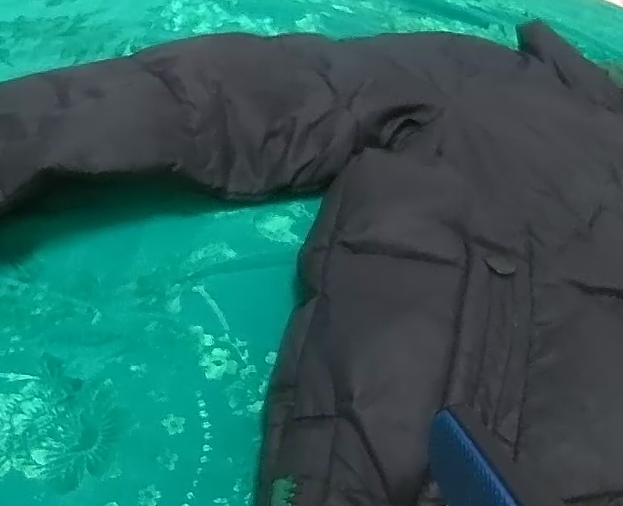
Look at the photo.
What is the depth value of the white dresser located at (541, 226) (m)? Not visible
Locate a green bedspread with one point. (56, 376)
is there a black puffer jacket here Yes
